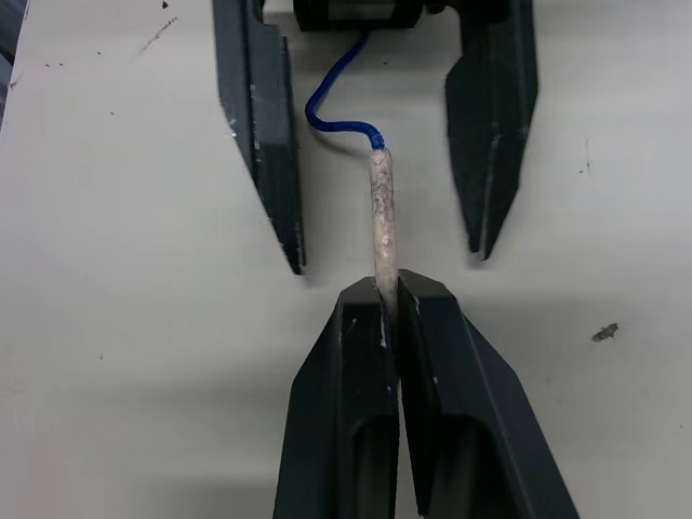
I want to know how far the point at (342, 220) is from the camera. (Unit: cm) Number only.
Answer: 11.2
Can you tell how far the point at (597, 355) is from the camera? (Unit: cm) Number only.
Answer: 10.4
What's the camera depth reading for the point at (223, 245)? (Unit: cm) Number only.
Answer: 11.1
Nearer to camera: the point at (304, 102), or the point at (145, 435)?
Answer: point at (145, 435)
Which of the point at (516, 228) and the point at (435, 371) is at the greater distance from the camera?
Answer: point at (516, 228)
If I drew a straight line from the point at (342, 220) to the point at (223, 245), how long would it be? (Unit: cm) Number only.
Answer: 3.2
